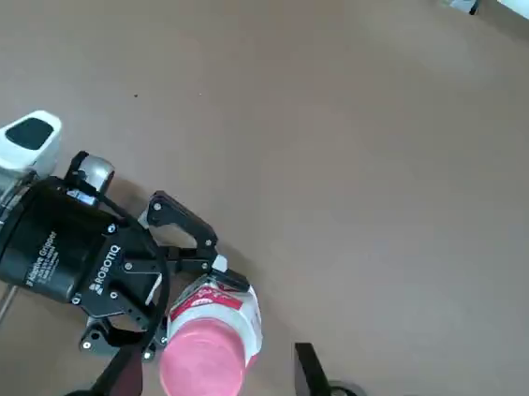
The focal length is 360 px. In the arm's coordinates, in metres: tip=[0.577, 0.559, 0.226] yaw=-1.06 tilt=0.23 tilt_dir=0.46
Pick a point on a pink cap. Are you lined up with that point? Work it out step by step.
Pink cap: at (202, 364)
Going straight down, the gripper lands at: (221, 347)
Gap right in the picture ≈ -0.009 m
Gap up in the picture ≈ -0.008 m
Picture right, in the arm's axes = (cos(yaw), sin(yaw)) = (cos(-1.06), sin(-1.06)) = (0.489, -0.872)
Picture up, in the arm's axes = (-sin(yaw), cos(yaw)) = (0.872, 0.489)
Move = gap right · picture right + gap up · picture up = -0.009 · (0.489, -0.872) + (-0.008) · (0.872, 0.489) = (-0.011, 0.004) m
Target = tip + move = (0.577, 0.559) + (-0.011, 0.004) = (0.566, 0.563) m
Distance to move = √((-0.011)² + 0.004²) = 0.012 m
Lined up (within 0.02 m)? 0.012 < 0.02, so yes
